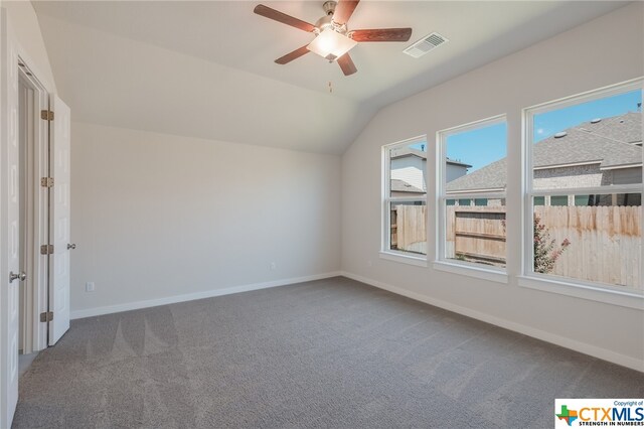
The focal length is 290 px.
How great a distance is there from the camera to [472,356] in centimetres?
264

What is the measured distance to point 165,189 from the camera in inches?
162

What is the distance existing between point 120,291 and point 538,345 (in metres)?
4.85

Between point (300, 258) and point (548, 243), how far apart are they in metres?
3.64

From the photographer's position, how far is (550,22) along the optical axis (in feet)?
8.71

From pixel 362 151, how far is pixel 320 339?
346 cm

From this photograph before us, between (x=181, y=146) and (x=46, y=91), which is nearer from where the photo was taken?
(x=46, y=91)

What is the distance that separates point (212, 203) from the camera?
176 inches

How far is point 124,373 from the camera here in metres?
2.39

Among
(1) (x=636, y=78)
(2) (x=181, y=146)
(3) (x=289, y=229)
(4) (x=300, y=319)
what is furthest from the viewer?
(3) (x=289, y=229)

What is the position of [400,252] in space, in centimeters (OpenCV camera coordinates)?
(128, 61, 473)

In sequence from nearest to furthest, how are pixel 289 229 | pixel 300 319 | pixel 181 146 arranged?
pixel 300 319
pixel 181 146
pixel 289 229

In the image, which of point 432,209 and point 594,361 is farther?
point 432,209

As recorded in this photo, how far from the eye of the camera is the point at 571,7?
96.8 inches

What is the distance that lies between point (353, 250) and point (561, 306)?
3250mm

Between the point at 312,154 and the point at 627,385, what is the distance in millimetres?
4774

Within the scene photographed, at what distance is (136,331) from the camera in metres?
3.18

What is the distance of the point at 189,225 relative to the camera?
14.1ft

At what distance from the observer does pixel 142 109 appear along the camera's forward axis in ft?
12.1

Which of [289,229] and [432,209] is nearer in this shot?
[432,209]

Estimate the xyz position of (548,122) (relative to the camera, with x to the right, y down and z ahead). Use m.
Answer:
(2.37, -0.96, 3.04)

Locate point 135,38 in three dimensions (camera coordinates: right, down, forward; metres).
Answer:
(-1.87, -1.76, 2.92)

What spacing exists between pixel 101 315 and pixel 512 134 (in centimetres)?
533
